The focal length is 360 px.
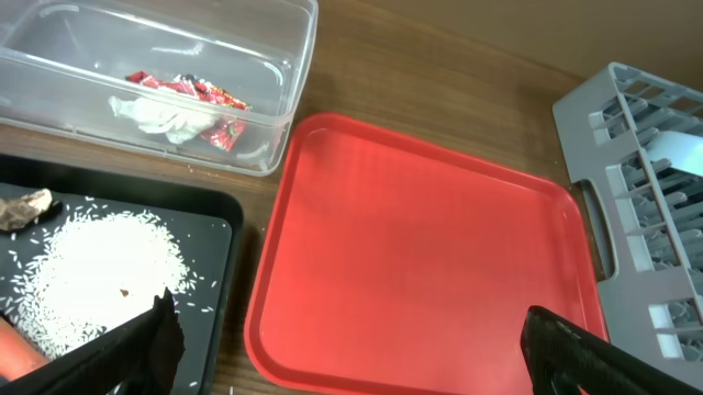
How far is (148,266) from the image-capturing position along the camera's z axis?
1.039ft

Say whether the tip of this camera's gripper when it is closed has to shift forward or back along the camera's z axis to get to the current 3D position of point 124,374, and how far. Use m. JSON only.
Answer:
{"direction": "back", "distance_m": 0.021}

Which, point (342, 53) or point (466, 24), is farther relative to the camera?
point (466, 24)

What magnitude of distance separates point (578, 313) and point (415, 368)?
9.16 inches

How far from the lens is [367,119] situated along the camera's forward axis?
0.470 meters

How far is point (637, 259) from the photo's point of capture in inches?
16.77

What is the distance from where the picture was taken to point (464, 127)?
0.516 m

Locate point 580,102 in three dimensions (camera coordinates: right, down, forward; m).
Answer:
(0.354, -0.149, 0.548)

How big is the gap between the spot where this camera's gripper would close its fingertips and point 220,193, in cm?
25.9

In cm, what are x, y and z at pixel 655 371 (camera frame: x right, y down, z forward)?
(5.2, 3.0, 6.1)

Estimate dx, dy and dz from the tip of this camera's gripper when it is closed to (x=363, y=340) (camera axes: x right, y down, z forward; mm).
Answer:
(11, 105, 251)

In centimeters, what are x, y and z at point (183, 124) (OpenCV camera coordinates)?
(-16.9, -7.5, 35.6)

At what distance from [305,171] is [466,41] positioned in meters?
0.400

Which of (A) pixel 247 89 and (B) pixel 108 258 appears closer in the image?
(B) pixel 108 258

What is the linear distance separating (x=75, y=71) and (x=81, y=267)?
0.160 metres

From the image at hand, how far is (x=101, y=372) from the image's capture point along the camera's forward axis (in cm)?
6.7

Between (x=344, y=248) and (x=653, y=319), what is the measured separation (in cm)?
35.6

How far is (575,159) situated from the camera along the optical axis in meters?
0.538

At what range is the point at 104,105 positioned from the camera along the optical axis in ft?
1.008

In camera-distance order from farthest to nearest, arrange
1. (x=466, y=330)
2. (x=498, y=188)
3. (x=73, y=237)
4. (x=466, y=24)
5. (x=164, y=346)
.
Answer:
(x=466, y=24) > (x=498, y=188) > (x=466, y=330) > (x=73, y=237) > (x=164, y=346)

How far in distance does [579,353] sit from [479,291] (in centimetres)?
35.9

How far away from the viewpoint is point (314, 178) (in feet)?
1.336

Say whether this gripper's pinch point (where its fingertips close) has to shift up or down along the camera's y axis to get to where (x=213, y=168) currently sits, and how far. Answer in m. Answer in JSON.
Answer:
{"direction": "up", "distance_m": 0.066}

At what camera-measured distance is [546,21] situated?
581 mm

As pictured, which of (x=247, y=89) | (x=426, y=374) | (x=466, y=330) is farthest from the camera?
(x=247, y=89)

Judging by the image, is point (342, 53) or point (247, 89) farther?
point (342, 53)

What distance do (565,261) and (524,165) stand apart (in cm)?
14.6
